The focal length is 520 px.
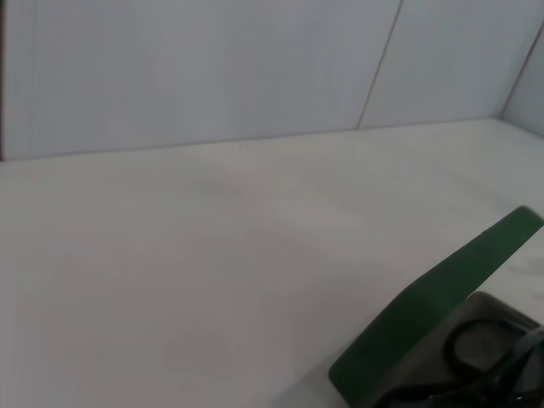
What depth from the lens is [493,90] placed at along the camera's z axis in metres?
0.81

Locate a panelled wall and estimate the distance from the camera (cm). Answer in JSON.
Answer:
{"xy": [257, 68], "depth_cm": 45.9}

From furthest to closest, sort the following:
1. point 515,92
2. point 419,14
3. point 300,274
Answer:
point 515,92, point 419,14, point 300,274

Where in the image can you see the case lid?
(444,294)

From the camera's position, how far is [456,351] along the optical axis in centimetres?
30.0

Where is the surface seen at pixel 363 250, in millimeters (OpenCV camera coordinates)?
(67, 34, 379)

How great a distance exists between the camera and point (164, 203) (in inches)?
14.45

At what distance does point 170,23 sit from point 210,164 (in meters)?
0.12

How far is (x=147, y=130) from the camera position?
42.4 centimetres

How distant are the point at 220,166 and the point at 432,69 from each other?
354 millimetres

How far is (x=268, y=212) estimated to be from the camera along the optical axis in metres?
0.39

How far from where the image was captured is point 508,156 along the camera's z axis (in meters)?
0.69

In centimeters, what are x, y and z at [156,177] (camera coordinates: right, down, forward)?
(-8.8, -2.0, 39.9)

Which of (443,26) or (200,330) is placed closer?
(200,330)

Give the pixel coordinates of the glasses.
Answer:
(478,359)

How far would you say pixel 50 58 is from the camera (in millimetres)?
339

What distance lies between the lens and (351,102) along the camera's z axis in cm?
58.5

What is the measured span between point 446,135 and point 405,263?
1.274ft

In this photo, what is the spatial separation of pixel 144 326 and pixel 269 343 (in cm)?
6.3

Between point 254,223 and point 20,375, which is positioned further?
point 254,223
